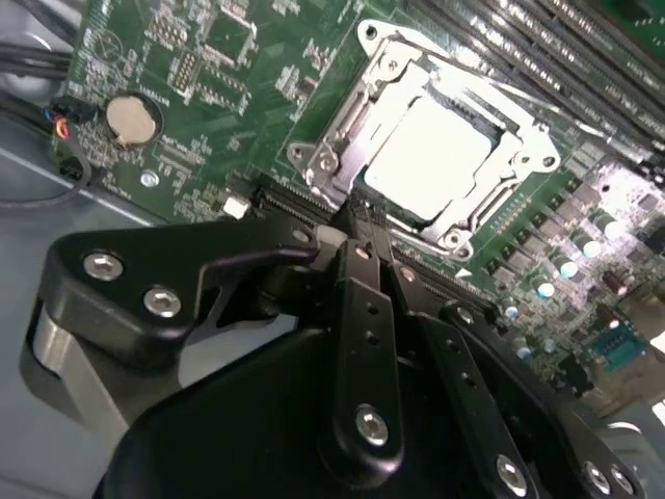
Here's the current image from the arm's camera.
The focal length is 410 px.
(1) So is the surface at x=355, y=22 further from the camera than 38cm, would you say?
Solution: No.
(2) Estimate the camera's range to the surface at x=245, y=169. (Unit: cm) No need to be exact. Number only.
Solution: 18
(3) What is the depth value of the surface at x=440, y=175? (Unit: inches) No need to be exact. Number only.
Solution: 7
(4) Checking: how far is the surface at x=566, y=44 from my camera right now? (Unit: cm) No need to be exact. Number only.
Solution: 15
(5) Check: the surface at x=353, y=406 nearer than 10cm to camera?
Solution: Yes.
